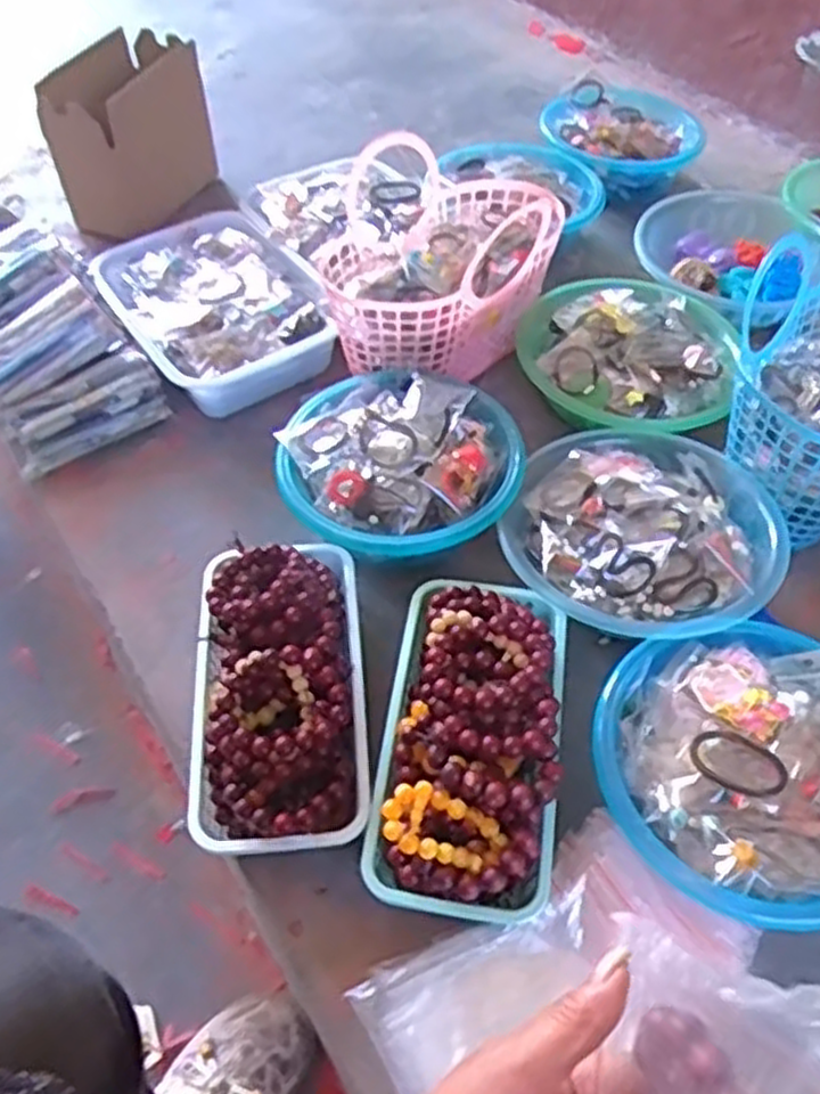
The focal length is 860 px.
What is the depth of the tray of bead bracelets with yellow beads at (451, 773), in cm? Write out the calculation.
Edge pixels: (503, 586), (447, 917)
Real size ≈ 24.8 cm
Size in the image = √((503 - 447)² + (917 - 586)²) = 336 px
Distance from the camera = focal length · real size / size in the image = 860 · 24.8 / 336 = 63.5 cm
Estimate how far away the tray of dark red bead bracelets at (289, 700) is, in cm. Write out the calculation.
Edge pixels: (279, 545), (277, 853)
Real size ≈ 23.7 cm
Size in the image = √((279 - 277)² + (853 - 545)²) = 308 px
Distance from the camera = focal length · real size / size in the image = 860 · 23.7 / 308 = 66.2 cm
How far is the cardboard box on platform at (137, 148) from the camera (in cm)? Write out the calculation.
Edge pixels: (100, 39), (166, 224)
Real size ≈ 24.1 cm
Size in the image = √((166 - 100)² + (224 - 39)²) = 196 px
Distance from the camera = focal length · real size / size in the image = 860 · 24.1 / 196 = 105.7 cm
